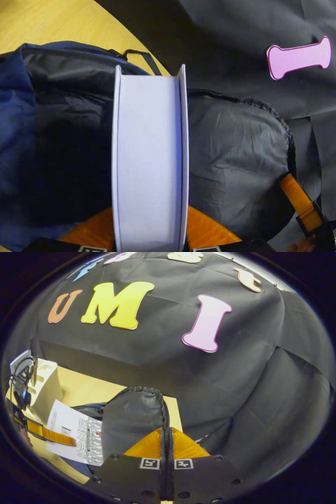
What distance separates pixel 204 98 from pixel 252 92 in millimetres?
535

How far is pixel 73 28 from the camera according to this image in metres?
0.246

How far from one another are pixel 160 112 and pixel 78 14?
35.2 centimetres

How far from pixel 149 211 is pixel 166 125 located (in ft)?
0.185

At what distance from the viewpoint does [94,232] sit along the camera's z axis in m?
0.081

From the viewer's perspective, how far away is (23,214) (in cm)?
10.5

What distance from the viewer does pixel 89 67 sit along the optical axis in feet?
0.582

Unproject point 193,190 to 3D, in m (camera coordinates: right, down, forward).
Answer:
(0.028, 0.077, 0.171)

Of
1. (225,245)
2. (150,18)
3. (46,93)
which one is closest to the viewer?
(225,245)

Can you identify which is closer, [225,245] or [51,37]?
[225,245]

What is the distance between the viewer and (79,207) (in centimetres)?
16.6

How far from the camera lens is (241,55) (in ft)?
1.530

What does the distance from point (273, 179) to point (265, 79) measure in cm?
49.4

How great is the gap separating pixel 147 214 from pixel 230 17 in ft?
1.595

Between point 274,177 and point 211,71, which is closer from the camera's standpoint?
point 274,177

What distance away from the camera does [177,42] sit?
461 millimetres

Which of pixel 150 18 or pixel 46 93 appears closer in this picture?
pixel 46 93

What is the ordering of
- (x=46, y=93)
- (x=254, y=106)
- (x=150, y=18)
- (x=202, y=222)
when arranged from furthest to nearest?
(x=150, y=18)
(x=254, y=106)
(x=46, y=93)
(x=202, y=222)

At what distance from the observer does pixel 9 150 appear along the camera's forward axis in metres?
0.115

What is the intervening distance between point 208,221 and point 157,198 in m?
0.048

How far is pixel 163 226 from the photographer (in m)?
0.085

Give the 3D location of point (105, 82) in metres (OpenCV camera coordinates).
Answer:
(-0.080, -0.065, 0.208)

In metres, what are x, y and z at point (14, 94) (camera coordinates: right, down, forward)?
(-0.155, -0.040, 0.122)
